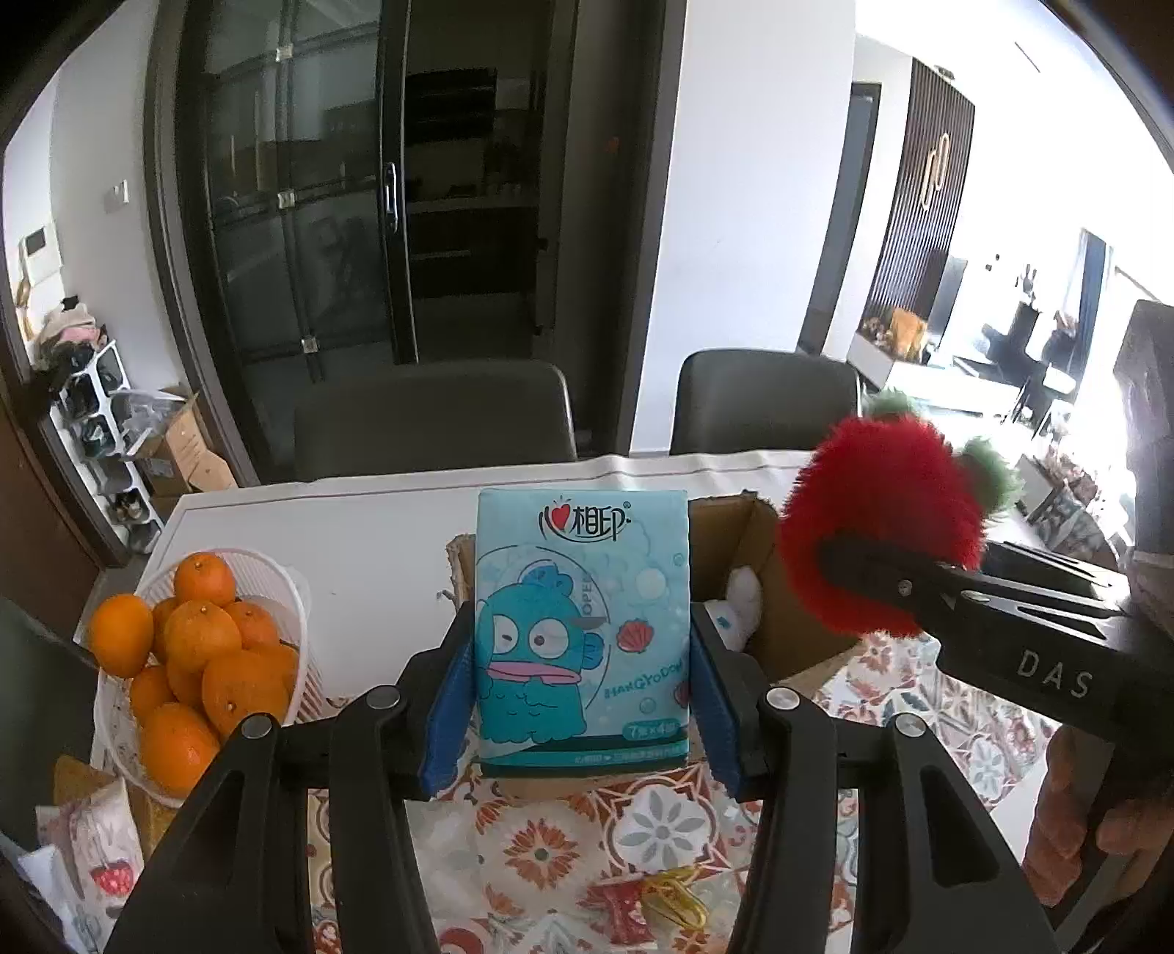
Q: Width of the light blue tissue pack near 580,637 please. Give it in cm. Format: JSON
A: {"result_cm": 4.9}
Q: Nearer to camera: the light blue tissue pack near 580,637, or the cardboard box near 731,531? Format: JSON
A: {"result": "light blue tissue pack"}
